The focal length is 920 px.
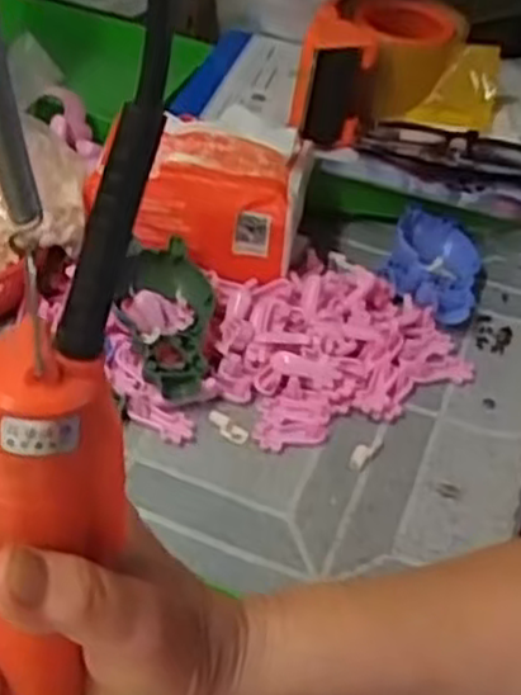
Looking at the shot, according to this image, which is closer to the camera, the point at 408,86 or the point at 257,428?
the point at 257,428

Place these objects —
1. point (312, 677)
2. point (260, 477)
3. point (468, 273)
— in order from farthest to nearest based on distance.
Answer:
point (468, 273) → point (260, 477) → point (312, 677)

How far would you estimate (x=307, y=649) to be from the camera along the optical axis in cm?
29.9

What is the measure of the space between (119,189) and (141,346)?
0.313m

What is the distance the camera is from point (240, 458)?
1.654ft

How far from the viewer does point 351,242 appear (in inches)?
25.64

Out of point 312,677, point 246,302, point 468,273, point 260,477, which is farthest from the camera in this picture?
point 468,273

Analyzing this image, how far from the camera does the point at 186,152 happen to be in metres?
0.547

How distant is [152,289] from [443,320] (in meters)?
0.181

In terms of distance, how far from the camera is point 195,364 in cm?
51.2

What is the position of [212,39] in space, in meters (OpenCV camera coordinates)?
(-0.040, -0.244, 0.757)

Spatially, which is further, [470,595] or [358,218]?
[358,218]

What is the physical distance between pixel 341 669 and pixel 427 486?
0.212m

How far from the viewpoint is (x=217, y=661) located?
0.932 feet

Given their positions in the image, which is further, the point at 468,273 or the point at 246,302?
the point at 468,273

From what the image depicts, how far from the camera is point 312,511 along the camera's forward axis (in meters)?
0.481

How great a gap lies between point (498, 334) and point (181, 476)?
0.234 metres

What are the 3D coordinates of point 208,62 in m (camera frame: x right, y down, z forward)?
(-0.043, -0.223, 0.747)

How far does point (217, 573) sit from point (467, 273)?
280 millimetres

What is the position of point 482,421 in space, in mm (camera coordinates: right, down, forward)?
(127, 44, 542)

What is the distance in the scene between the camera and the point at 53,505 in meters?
0.233

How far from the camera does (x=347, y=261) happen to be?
623 millimetres

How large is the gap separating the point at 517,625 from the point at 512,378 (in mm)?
270
